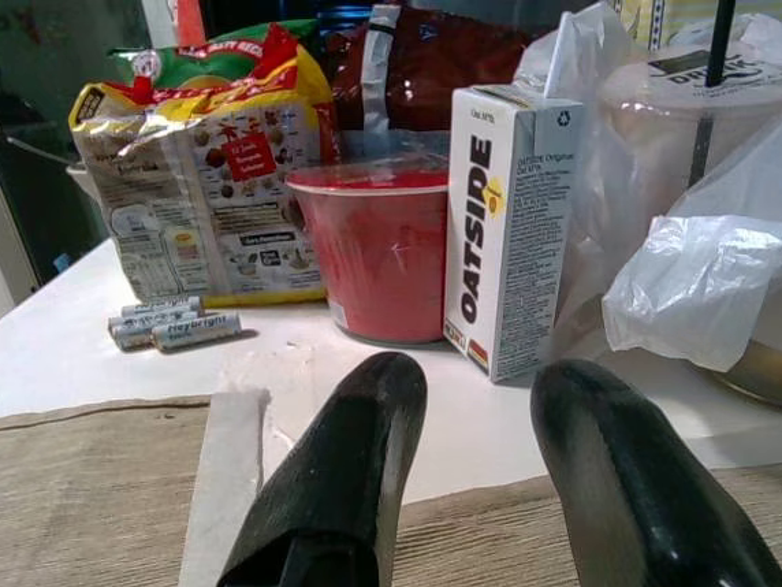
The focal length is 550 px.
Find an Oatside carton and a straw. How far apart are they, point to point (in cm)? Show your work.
Oatside carton: pixel (507, 226), depth ~ 21.1 cm
Straw: pixel (719, 51), depth ~ 20.4 cm
Gap in the image plane ~ 10.2 cm
Depth gap = 21.1 - 20.4 = 0.7 cm
Distance = sqrt(gap in the image plane**2 + depth gap**2) = sqrt(10.2**2 + 0.7**2) = 10.2 cm
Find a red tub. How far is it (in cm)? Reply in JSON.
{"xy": [380, 248], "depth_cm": 26.0}
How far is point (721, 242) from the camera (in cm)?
15.0
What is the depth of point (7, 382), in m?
0.271
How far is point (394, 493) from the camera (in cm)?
7.5
